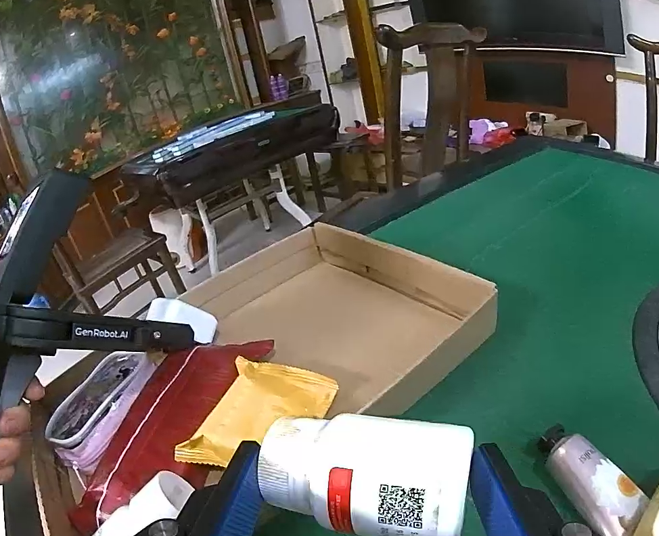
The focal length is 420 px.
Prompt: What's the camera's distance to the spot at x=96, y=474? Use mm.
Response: 194 millimetres

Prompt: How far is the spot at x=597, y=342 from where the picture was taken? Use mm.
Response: 234 millimetres

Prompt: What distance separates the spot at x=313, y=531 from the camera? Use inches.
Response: 6.7 inches

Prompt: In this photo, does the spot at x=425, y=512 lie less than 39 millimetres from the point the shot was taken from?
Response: no

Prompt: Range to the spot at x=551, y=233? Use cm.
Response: 37.6 centimetres

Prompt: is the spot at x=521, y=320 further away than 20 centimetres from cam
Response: yes

